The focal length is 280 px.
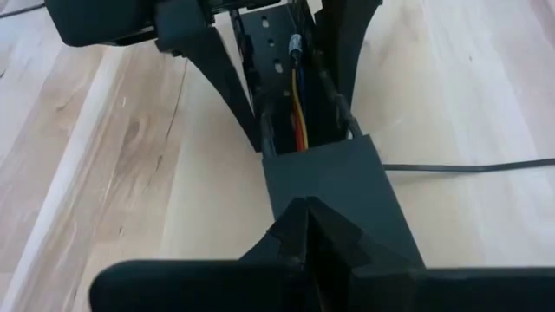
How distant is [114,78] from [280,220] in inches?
8.40

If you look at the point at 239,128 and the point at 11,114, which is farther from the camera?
the point at 11,114

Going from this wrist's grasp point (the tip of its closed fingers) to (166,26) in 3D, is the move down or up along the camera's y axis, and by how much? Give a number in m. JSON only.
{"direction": "up", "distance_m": 0.073}

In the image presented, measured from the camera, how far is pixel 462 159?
0.535 feet

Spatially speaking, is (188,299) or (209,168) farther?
(209,168)

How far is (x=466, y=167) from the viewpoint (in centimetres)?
16.1

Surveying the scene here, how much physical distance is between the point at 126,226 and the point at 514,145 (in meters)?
0.237

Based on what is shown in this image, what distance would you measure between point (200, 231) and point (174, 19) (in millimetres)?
112

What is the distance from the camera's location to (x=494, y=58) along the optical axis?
0.622ft

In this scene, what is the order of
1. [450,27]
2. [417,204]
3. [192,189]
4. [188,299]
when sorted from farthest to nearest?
[450,27] > [192,189] > [417,204] > [188,299]

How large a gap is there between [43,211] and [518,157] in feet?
0.965

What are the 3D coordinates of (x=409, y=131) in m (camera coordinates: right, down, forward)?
(0.082, -0.015, 0.175)

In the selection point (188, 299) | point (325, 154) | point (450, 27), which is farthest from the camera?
point (450, 27)

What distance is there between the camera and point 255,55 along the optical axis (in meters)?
0.156

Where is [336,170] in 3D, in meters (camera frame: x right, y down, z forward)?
(0.024, 0.006, 0.117)

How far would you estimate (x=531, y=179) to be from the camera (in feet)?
0.503

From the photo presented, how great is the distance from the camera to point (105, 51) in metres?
0.241

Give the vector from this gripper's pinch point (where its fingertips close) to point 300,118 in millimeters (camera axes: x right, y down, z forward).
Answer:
(1, -37, 32)

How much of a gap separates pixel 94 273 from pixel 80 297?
1.3cm

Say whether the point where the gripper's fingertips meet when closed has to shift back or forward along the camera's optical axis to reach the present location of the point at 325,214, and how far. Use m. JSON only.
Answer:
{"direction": "back", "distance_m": 0.022}

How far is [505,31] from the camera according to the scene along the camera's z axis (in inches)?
7.78

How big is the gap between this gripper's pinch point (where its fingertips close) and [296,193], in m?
0.006

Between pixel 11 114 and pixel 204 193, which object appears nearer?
pixel 204 193

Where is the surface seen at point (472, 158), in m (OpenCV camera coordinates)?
(0.113, 0.001, 0.163)

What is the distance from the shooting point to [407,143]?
0.172m

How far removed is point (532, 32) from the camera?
7.64 inches

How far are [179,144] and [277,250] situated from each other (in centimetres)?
14.8
